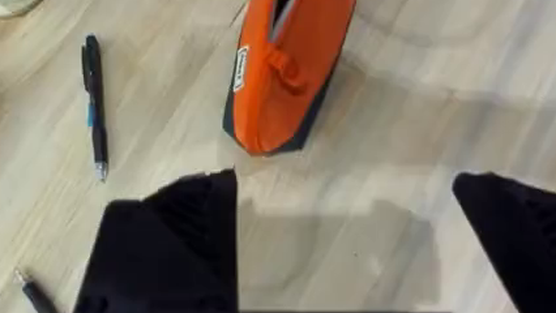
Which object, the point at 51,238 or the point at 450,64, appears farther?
the point at 450,64

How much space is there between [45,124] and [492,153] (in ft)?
1.336

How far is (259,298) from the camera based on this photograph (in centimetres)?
40.4

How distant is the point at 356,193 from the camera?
0.422 metres

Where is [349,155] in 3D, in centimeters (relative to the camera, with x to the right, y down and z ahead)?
(6.2, -0.1, 42.9)

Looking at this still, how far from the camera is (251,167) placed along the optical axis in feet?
1.399

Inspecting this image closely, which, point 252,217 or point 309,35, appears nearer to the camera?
point 309,35

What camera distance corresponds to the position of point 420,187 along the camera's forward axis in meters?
0.424

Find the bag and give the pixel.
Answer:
[296, 31]

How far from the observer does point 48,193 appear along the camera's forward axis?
1.380 feet

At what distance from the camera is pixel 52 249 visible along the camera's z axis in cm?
41.0

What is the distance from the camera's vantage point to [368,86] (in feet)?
1.452

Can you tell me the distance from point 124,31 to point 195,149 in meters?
0.140

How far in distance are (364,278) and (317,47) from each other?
0.195m

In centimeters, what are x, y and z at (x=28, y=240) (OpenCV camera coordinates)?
(-22.5, 7.6, 41.2)

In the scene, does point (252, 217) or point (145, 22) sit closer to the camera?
point (252, 217)

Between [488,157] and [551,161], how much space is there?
0.169ft

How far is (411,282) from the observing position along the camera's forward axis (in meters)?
0.407
